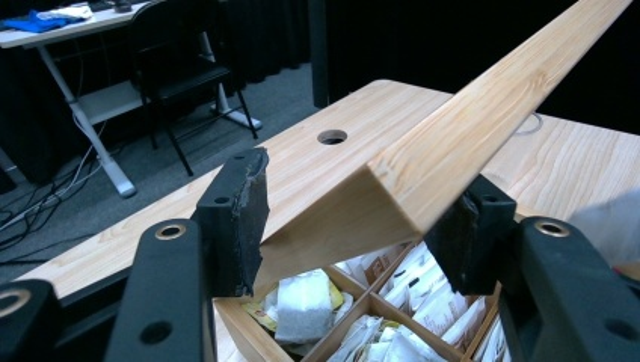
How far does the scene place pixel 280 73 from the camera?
2.79 m

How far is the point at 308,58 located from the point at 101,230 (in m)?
2.21

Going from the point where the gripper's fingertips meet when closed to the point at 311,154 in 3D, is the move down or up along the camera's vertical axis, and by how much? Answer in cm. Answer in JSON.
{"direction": "up", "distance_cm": 4.3}

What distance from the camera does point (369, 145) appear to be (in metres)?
0.51

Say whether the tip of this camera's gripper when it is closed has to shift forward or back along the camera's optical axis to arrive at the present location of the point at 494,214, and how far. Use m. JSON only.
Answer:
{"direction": "back", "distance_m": 0.034}

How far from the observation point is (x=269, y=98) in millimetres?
2388

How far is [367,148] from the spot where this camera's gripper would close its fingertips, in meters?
0.40

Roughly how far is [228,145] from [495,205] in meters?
1.92

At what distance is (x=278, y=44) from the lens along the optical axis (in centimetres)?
268.0

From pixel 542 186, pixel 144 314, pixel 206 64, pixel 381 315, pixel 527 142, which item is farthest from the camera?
pixel 206 64

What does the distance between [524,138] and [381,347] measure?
42.7cm

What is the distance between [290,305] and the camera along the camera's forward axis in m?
0.23

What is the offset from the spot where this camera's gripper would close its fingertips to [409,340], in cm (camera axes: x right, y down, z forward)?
(4.4, 9.4, 8.5)

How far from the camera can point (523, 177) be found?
0.42 meters

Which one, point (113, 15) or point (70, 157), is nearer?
point (113, 15)

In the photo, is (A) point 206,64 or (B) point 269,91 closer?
(A) point 206,64

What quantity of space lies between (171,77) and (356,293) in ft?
5.59

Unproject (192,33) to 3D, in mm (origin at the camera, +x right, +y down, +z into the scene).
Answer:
(-584, -676, 1491)

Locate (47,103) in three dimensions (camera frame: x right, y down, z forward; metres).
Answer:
(-1.404, -0.403, 1.673)

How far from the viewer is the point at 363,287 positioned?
0.23m

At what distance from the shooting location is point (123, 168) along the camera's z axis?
179.3 centimetres

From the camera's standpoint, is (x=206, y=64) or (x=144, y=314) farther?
(x=206, y=64)

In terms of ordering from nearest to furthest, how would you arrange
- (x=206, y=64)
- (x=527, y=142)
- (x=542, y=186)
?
(x=542, y=186) → (x=527, y=142) → (x=206, y=64)

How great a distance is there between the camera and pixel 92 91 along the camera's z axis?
175.1 centimetres

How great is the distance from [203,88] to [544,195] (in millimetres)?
1527

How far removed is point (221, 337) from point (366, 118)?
420mm

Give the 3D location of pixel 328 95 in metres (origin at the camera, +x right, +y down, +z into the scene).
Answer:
(0.041, -0.433, 1.655)
